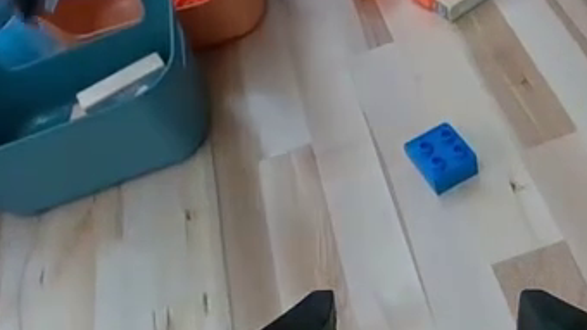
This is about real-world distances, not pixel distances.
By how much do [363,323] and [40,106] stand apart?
382 mm

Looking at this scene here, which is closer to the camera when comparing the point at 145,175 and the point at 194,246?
the point at 194,246

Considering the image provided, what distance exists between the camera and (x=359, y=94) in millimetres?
450

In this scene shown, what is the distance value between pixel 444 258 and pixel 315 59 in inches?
9.02

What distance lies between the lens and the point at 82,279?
42.5 cm

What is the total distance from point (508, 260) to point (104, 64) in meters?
0.392

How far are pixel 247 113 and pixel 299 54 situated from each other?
0.074 m

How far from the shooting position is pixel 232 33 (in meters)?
0.537

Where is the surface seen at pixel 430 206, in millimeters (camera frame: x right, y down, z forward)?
(91, 27, 362)

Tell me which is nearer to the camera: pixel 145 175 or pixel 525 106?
pixel 525 106

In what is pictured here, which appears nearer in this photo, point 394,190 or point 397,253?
point 397,253

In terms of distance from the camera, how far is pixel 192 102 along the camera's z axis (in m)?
0.447

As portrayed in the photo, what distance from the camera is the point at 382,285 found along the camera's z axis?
338 mm

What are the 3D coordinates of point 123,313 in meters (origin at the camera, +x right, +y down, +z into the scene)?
(-0.115, 0.102, 0.393)

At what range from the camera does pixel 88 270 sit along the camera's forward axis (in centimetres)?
42.8

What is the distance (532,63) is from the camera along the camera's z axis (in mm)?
412

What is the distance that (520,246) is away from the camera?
1.055 feet

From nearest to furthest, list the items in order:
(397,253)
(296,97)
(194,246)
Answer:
(397,253) < (194,246) < (296,97)

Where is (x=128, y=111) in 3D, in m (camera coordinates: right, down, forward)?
(-0.111, -0.035, 0.407)

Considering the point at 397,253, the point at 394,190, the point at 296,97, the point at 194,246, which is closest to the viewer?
the point at 397,253

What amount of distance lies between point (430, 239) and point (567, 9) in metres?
0.234

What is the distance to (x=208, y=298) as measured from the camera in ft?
1.237

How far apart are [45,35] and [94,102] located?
3.55 inches
